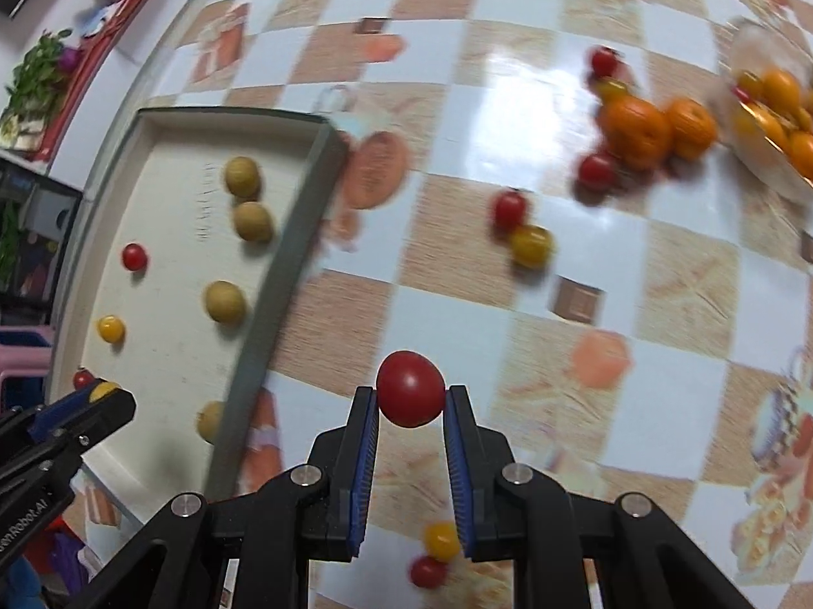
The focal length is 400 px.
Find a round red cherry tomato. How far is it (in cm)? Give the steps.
Location: (509, 204)
Edges: (510, 189), (510, 231)
Size in the image = 231 - 189 = 42 px
Physical size ≈ 2.1 cm
Depth = focal length * physical size / size in the image = 400 * 2.1 / 42 = 20.0 cm
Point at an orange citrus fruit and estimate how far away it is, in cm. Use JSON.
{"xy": [692, 126], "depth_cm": 15.4}
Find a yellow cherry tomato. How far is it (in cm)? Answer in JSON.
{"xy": [441, 542], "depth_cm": 16.6}
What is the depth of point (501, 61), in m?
0.22
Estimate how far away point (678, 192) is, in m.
0.18
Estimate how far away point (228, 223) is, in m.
0.24
